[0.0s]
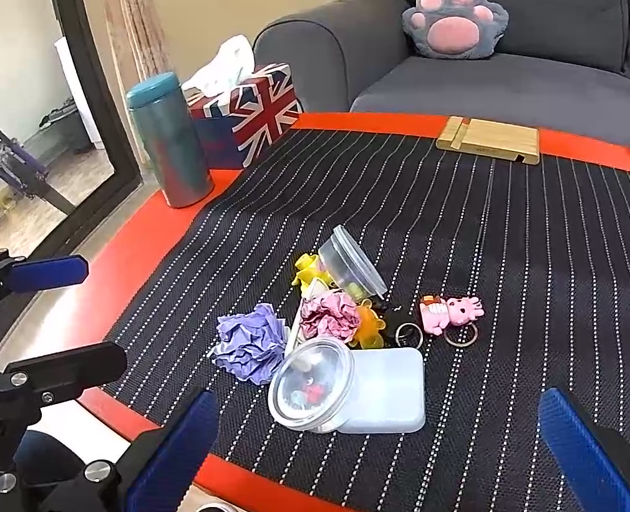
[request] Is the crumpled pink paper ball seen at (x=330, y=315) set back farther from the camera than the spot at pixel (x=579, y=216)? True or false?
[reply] false
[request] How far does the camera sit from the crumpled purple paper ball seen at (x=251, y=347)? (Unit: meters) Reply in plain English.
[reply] From the lens, the crumpled purple paper ball seen at (x=251, y=347) is about 0.249 metres away.
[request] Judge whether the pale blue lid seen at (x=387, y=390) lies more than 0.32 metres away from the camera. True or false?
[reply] false
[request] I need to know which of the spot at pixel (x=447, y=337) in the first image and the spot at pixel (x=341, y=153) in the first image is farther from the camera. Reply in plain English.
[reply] Between the spot at pixel (x=447, y=337) in the first image and the spot at pixel (x=341, y=153) in the first image, the one lying at greater depth is the spot at pixel (x=341, y=153) in the first image.
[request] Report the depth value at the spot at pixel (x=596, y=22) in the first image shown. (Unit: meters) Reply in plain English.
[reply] In camera coordinates, the spot at pixel (x=596, y=22) in the first image shown has a depth of 0.723 metres.
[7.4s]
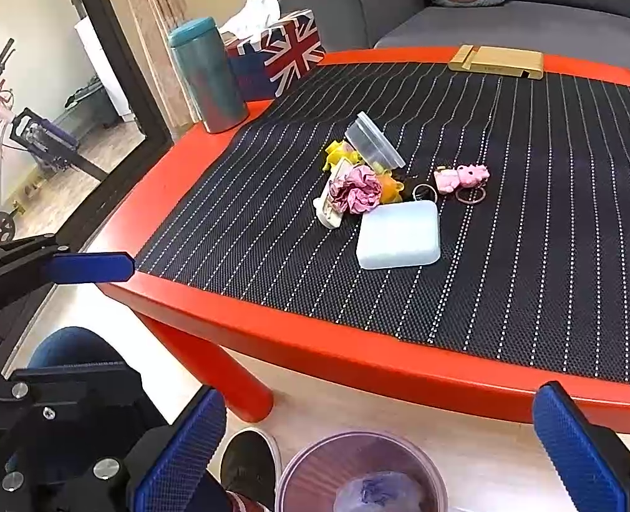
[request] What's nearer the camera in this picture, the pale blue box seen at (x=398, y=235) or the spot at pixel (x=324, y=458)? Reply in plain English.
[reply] Comparing the pale blue box seen at (x=398, y=235) with the spot at pixel (x=324, y=458), the nearer to the camera is the pale blue box seen at (x=398, y=235).
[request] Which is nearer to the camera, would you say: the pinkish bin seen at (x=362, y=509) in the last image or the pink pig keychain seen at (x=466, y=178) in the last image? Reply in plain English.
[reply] Weighing the pinkish bin seen at (x=362, y=509) in the last image against the pink pig keychain seen at (x=466, y=178) in the last image for camera distance, the nearer is the pink pig keychain.
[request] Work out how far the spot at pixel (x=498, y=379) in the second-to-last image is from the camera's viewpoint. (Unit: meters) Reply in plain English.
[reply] The z-distance from the camera to the spot at pixel (x=498, y=379) in the second-to-last image is 0.222 metres.
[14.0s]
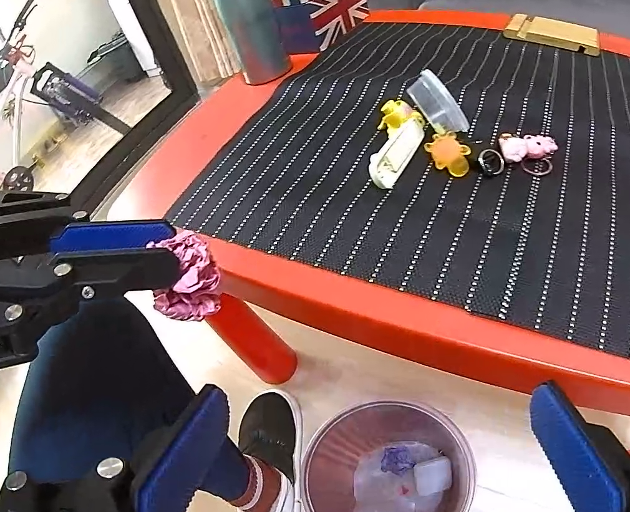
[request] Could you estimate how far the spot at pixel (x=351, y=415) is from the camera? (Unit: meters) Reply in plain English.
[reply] Looking through the camera, the spot at pixel (x=351, y=415) is about 0.457 metres away.
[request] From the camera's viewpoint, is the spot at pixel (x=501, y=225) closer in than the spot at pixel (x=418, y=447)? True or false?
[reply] true
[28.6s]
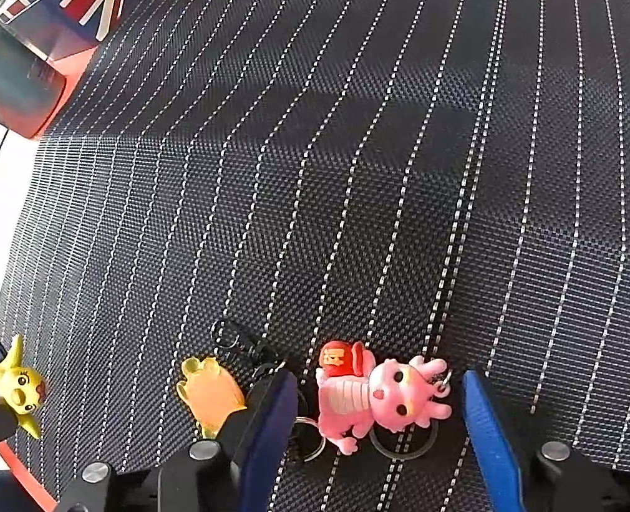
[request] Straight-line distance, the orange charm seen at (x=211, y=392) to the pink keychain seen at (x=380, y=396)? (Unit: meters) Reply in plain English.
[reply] Measured point to point, the orange charm seen at (x=211, y=392) and the pink keychain seen at (x=380, y=396) are 0.064 metres apart.
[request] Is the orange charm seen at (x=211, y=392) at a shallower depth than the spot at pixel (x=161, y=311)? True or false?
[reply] true
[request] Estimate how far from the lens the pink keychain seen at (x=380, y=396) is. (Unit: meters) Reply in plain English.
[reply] The pink keychain seen at (x=380, y=396) has a depth from the camera of 0.112 metres.
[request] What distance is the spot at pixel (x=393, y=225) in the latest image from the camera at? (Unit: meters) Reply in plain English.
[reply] The spot at pixel (x=393, y=225) in the latest image sits 0.136 metres from the camera.
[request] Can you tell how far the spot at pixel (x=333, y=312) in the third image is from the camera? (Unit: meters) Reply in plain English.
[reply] By my estimate, the spot at pixel (x=333, y=312) in the third image is 0.239 metres from the camera.
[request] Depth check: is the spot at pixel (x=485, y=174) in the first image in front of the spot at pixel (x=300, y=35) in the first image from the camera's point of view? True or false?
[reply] true
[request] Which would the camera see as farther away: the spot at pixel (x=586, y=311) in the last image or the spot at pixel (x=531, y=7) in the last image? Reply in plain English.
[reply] Given the spot at pixel (x=586, y=311) in the last image and the spot at pixel (x=531, y=7) in the last image, the farther one from the lens is the spot at pixel (x=531, y=7) in the last image.
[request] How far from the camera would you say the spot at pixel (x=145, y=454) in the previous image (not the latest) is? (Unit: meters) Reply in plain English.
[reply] The range from the camera to the spot at pixel (x=145, y=454) in the previous image (not the latest) is 0.077 metres.
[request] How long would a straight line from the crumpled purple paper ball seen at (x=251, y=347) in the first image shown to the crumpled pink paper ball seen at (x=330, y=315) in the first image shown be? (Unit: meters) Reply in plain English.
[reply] The real-world distance between the crumpled purple paper ball seen at (x=251, y=347) in the first image shown and the crumpled pink paper ball seen at (x=330, y=315) in the first image shown is approximately 0.057 metres.
